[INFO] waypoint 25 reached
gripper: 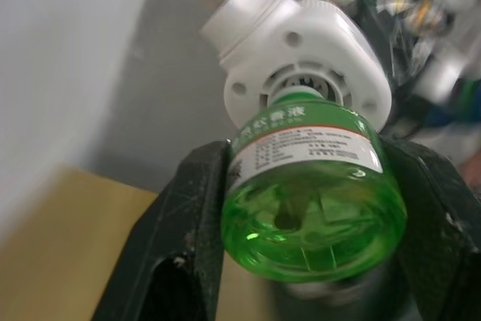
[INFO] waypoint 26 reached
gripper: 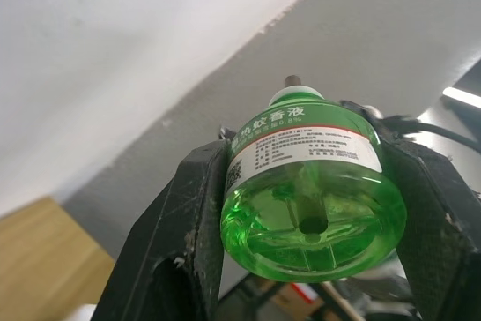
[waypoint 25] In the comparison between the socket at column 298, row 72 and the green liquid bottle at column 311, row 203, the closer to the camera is the green liquid bottle.
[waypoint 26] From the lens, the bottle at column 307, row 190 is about 72 mm away.
